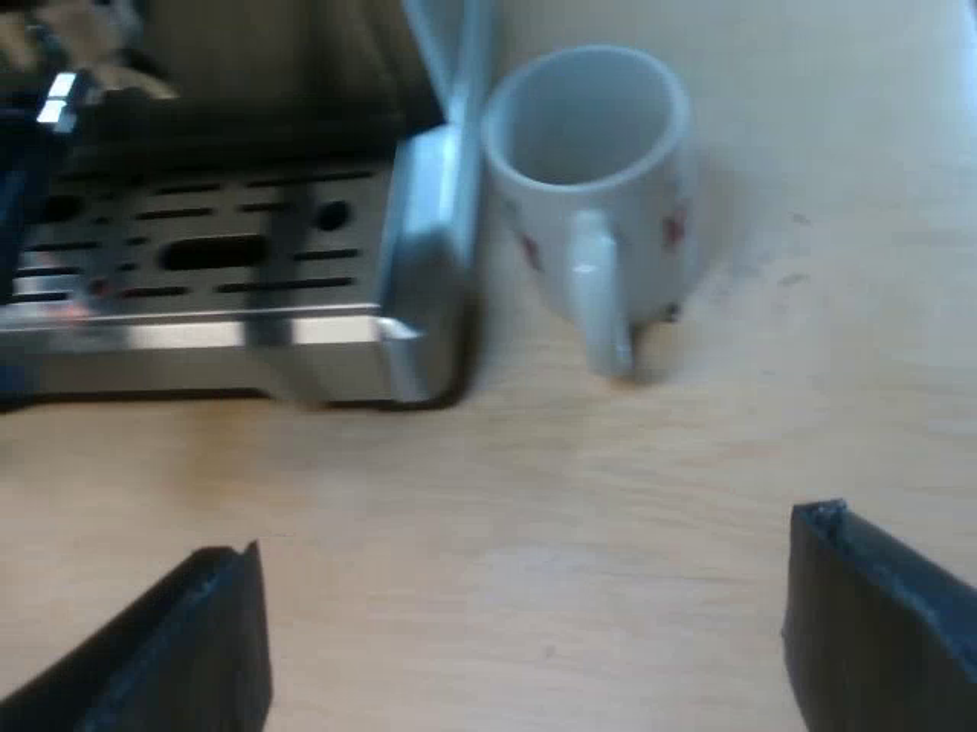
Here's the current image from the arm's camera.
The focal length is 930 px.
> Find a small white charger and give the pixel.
small white charger not visible
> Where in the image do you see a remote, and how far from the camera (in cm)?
not in the image
